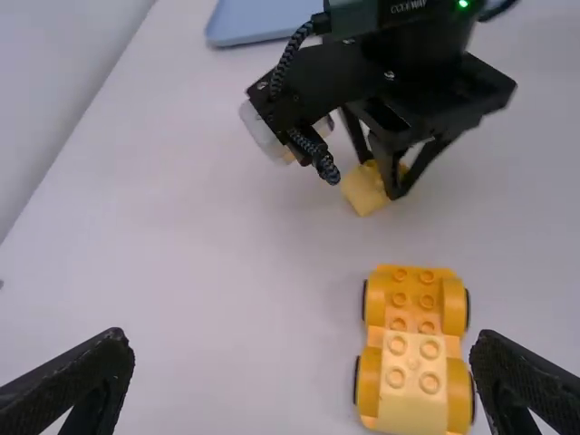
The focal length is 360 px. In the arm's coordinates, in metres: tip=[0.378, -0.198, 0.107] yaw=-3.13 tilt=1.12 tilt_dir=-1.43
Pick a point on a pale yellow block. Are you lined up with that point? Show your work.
Pale yellow block: pixel (413, 369)
Spot straight below the gripper: (359, 412)
Offset right in the picture ≈ 0.030 m
Offset up in the picture ≈ 0.016 m
Picture right, in the arm's axes = (cos(yaw), sin(yaw)) = (cos(-3.13), sin(-3.13)) = (-1.000, -0.012)
Picture up, in the arm's axes = (-sin(yaw), cos(yaw)) = (0.012, -1.000)
Move = offset right · picture right + offset up · picture up = 0.030 · (-1.000, -0.012) + 0.016 · (0.012, -1.000) = (-0.030, -0.016) m
Goal = tip + move = (0.378, -0.198) + (-0.030, -0.016) = (0.348, -0.214) m
Length of the move = √((-0.030)² + (-0.016)²) = 0.034 m
Lined up (within 0.02 m)? 0.034 ≥ 0.02, so no
